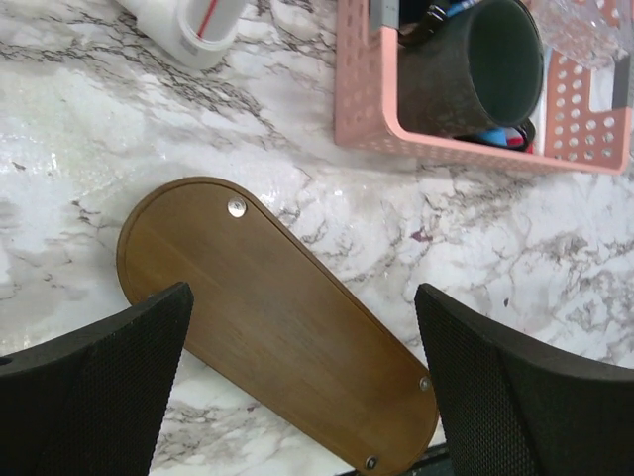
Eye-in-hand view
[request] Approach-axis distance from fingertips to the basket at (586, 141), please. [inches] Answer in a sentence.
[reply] The basket is 9.9 inches ahead.
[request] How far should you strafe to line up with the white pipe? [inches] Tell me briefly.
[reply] Estimate: 3.0 inches left.
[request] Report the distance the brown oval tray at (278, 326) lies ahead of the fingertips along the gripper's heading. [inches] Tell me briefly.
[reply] Looks like 1.9 inches.
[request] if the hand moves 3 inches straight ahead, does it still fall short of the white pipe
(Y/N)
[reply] Y
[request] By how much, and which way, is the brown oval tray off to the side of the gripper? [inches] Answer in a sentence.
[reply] It's 0.9 inches left.
